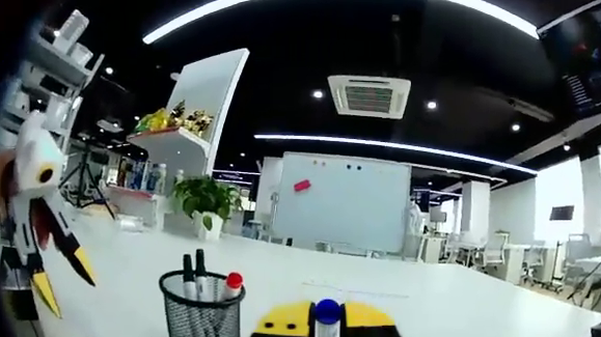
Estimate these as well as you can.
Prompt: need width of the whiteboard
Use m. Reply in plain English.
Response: The whiteboard: about 0.580 m.

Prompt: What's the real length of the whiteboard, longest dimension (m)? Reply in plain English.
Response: It's 0.875 m long.

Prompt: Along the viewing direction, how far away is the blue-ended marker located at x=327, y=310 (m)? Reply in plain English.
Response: It's roughly 0.098 m from the lens.

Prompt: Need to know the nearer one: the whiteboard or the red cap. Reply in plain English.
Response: The closer one is the red cap.

